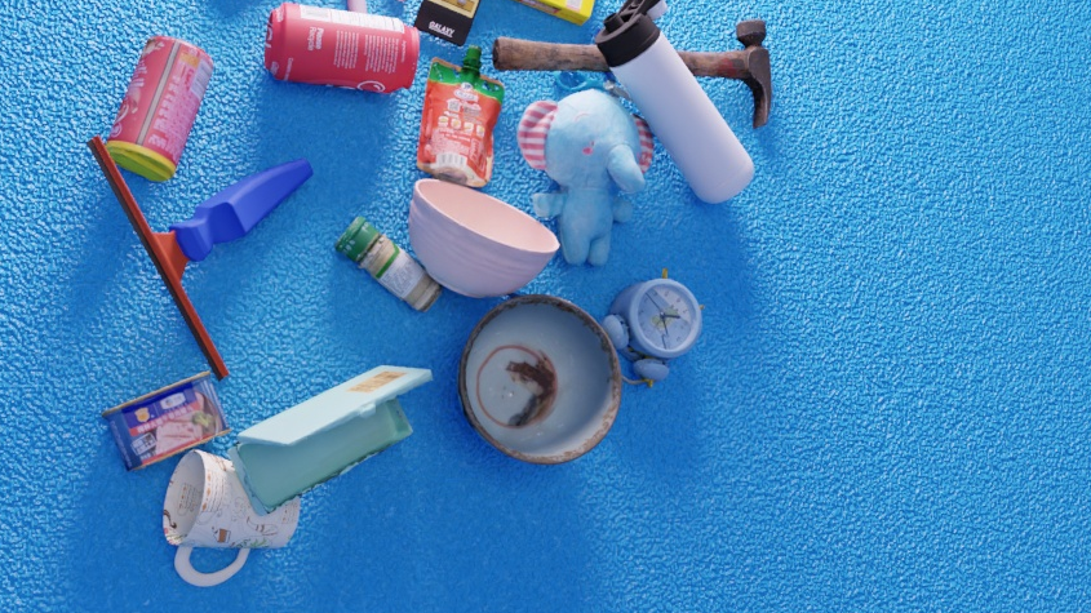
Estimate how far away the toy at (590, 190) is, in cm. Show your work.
Edges: (592, 87), (592, 266)
True span ≈ 18.2 cm
Span in pixels = 266 - 87 = 179 px
Focal length ≈ 1180 px
Depth = focal length * true span / span in pixels = 1180 * 18.2 / 179 = 120.0 cm
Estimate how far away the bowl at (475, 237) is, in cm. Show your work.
Edges: (411, 197), (555, 255)
True span ≈ 14.9 cm
Span in pixels = sqrt((555 - 411)^2 + (255 - 197)^2) = 155 px
Depth = focal length * true span / span in pixels = 1180 * 14.9 / 155 = 113.4 cm
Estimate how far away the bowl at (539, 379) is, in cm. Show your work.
Edges: (539, 294), (539, 464)
True span ≈ 16.2 cm
Span in pixels = 464 - 294 = 170 px
Depth = focal length * true span / span in pixels = 1180 * 16.2 / 170 = 112.4 cm
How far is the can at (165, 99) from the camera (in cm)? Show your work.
Edges: (186, 41), (133, 173)
True span ≈ 13.1 cm
Span in pixels = sqrt((186 - 133)^2 + (173 - 41)^2) = 142 px
Depth = focal length * true span / span in pixels = 1180 * 13.1 / 142 = 108.9 cm
